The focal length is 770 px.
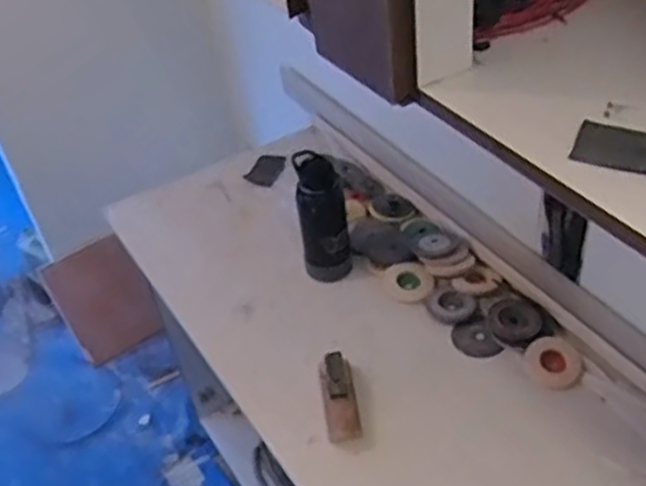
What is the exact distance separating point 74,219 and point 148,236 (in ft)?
3.497

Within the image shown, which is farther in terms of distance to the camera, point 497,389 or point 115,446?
point 115,446

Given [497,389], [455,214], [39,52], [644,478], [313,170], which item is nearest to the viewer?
[644,478]

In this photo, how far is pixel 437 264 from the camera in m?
1.489

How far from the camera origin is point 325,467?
1174 mm

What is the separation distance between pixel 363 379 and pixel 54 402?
1.603 metres

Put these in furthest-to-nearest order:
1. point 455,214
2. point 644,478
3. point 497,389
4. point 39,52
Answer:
1. point 39,52
2. point 455,214
3. point 497,389
4. point 644,478

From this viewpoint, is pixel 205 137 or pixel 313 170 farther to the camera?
pixel 205 137

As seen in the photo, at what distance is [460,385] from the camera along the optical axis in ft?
4.258

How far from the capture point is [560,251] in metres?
1.384

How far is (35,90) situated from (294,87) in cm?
84.7

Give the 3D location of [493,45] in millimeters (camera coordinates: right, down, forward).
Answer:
(192, -222, 863)

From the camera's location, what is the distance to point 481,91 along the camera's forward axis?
78.7cm

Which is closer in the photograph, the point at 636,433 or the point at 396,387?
the point at 636,433

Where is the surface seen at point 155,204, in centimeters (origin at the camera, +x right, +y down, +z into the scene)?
(-36.8, -8.4, 176.9)

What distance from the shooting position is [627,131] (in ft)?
2.371

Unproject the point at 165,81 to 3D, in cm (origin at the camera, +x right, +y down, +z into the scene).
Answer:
(-47.5, -48.8, 244.9)

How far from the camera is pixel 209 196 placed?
1770 millimetres

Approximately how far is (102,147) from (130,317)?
59.7 cm

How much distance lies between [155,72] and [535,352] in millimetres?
1587

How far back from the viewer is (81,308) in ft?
8.946

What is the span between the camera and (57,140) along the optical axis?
2.509m

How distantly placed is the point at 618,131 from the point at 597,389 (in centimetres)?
66.1
